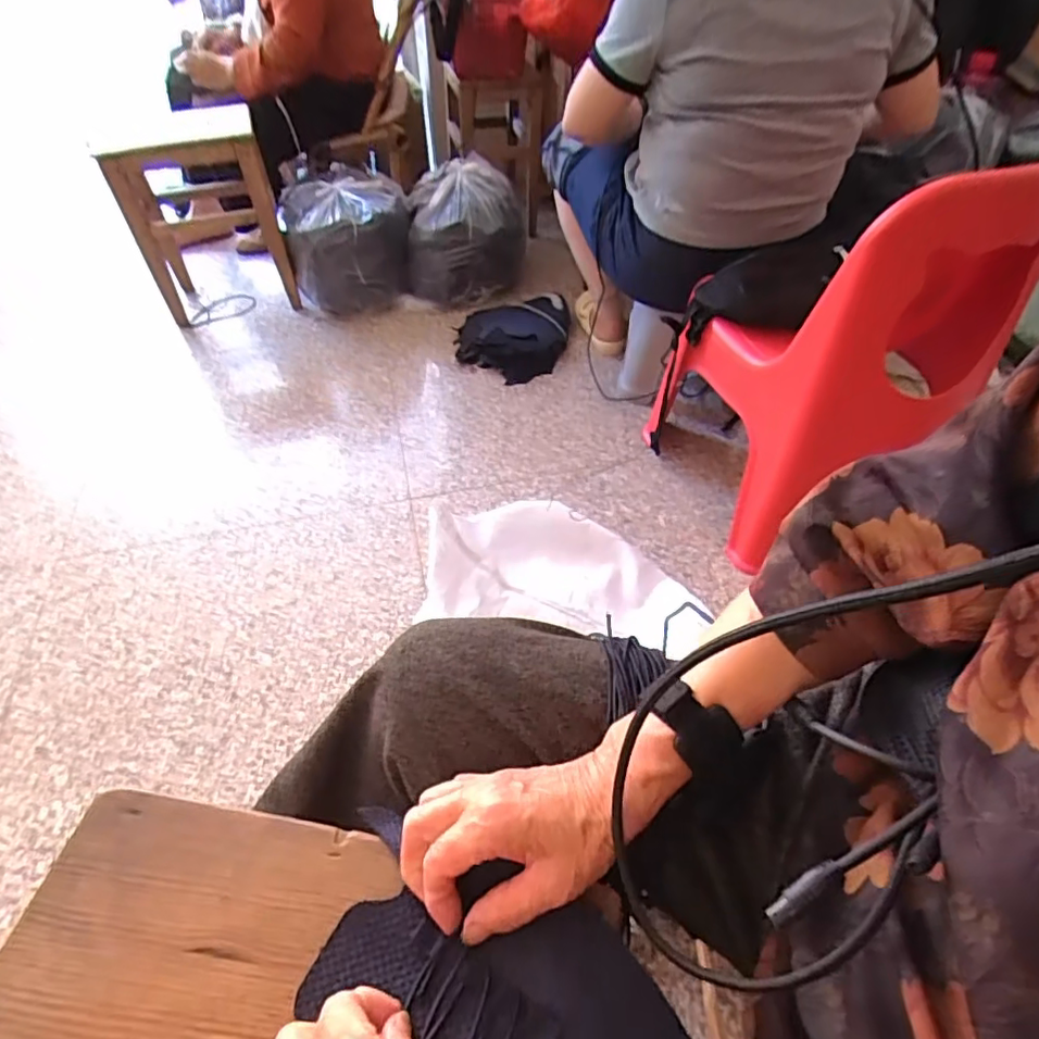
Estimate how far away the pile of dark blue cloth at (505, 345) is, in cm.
147.1
